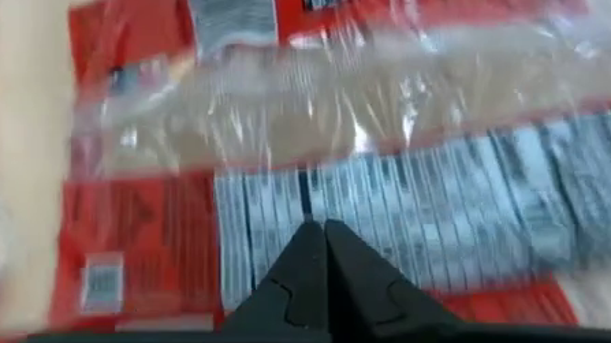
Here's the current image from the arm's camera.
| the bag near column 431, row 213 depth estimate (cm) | 12.3 |
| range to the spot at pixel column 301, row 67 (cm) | 13.9 |
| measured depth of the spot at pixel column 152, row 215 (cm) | 13.0 |
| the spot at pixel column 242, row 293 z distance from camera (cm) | 12.1 |
